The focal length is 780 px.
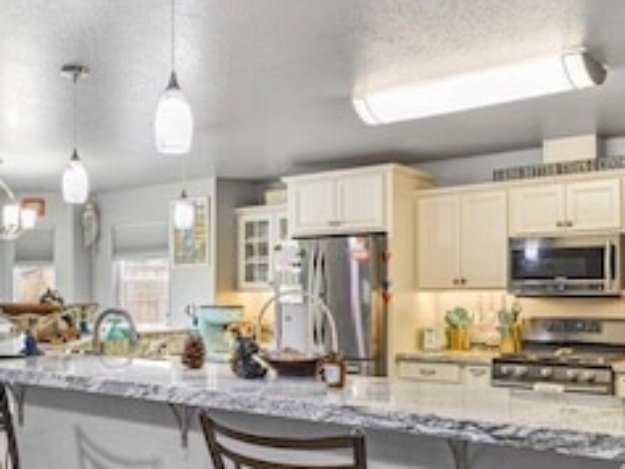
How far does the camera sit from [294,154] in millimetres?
5972

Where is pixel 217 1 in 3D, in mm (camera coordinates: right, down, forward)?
(-359, -847, 2888)

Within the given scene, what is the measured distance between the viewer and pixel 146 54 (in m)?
3.45

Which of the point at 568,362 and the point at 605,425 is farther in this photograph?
the point at 568,362

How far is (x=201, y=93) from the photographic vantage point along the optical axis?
4.19 m

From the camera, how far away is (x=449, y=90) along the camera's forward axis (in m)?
3.93

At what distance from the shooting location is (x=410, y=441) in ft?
5.98

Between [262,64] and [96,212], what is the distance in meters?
4.94

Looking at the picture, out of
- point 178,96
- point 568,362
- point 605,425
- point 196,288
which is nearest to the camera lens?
point 605,425

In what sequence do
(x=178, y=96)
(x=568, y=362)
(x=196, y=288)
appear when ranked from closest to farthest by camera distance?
(x=178, y=96)
(x=568, y=362)
(x=196, y=288)

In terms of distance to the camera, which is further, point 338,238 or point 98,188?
point 98,188

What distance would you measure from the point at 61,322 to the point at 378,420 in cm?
218

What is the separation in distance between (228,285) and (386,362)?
1910mm

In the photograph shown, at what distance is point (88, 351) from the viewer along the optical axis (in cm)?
365

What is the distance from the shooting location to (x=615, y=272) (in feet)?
16.6

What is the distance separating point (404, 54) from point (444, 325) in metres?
2.95

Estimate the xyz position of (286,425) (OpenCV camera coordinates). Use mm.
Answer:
(-75, 504, 2014)

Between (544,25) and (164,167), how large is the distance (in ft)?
13.2

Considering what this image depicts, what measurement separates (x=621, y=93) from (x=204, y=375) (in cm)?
297

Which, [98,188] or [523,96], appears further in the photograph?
[98,188]

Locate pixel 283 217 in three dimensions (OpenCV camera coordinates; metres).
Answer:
(-0.28, -0.14, 6.82)

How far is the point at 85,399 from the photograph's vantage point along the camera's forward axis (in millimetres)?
2605

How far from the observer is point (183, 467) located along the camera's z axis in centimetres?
229
